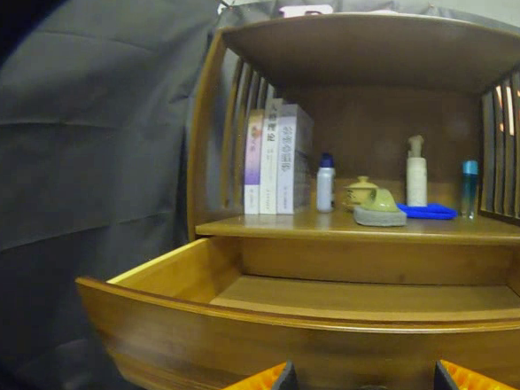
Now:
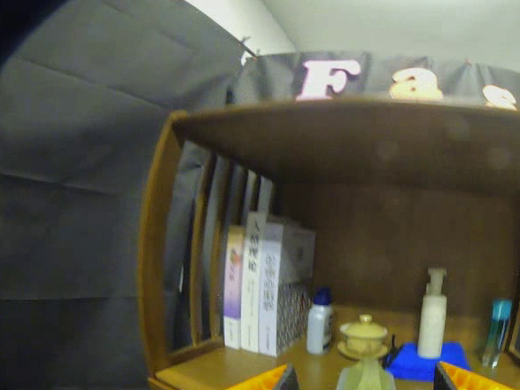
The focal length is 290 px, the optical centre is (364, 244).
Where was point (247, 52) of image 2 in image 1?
[222, 4]
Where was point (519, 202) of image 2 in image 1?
[475, 97]
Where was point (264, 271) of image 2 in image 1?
[281, 139]
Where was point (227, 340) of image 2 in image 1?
[247, 207]
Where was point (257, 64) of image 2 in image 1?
[234, 12]
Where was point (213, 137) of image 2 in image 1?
[244, 43]
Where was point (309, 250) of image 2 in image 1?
[310, 133]
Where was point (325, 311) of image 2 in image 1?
[330, 172]
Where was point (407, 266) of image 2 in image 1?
[390, 147]
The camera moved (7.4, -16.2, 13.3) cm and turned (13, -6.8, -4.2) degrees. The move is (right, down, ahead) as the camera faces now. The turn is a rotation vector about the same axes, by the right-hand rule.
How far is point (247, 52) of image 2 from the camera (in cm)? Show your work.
Match in image 1: (222, 4)
Lens distortion: too large to triangulate
Depth by eye ≈ 112.3 cm
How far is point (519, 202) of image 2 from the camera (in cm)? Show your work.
Match in image 1: (475, 97)
Lens distortion: too large to triangulate
Depth by eye ≈ 52.6 cm
